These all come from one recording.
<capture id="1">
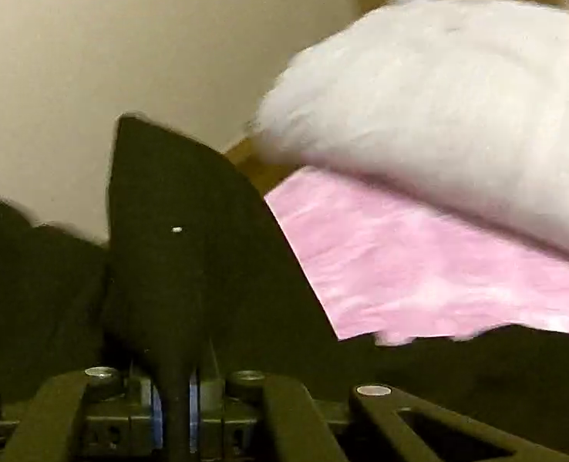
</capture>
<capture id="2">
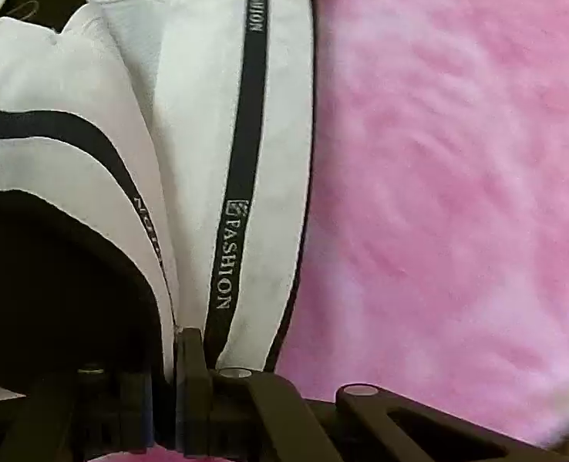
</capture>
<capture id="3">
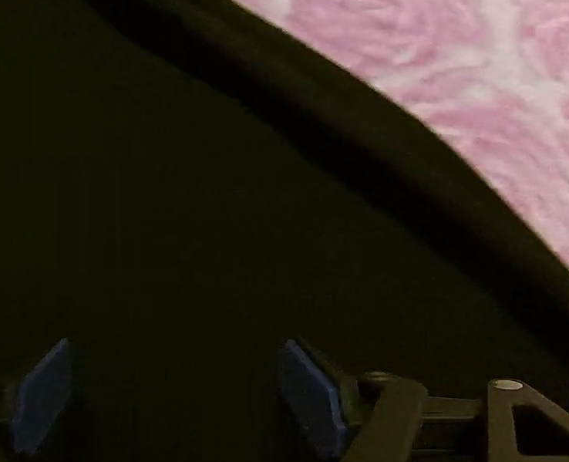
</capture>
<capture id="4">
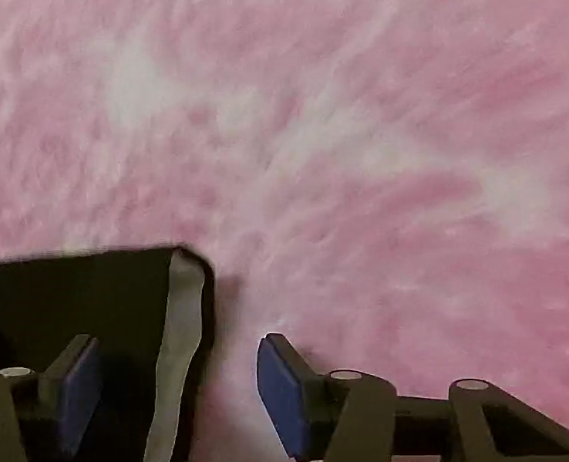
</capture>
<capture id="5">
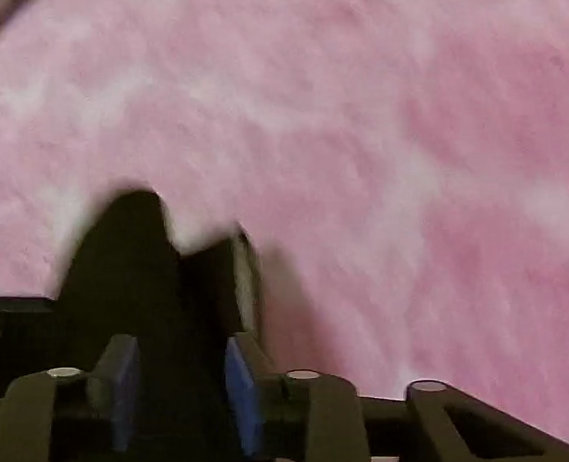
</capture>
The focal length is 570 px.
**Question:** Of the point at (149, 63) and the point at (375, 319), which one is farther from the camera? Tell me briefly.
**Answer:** Probably the point at (149, 63).

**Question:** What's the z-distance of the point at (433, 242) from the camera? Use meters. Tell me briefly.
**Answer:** About 0.26 metres.

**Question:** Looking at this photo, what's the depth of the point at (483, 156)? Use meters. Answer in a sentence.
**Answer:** It's 0.27 metres away.

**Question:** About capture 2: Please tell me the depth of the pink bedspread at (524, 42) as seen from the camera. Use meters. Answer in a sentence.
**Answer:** It's 0.28 metres away.

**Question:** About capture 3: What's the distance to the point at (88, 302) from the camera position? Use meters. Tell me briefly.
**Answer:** About 0.20 metres.

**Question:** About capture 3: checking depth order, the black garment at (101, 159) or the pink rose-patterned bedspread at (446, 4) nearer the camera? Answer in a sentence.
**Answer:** That's the black garment.

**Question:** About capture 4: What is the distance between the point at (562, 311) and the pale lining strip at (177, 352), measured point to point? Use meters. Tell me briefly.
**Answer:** Roughly 0.10 metres in a straight line.

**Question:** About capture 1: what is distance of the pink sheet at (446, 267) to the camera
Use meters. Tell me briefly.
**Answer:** Around 0.73 metres.

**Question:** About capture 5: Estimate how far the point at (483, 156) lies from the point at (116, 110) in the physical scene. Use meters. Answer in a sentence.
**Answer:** That's roughly 0.29 metres.

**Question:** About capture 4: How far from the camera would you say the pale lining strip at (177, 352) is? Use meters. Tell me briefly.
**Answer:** Around 0.15 metres.

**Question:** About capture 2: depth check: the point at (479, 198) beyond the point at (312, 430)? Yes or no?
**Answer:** yes

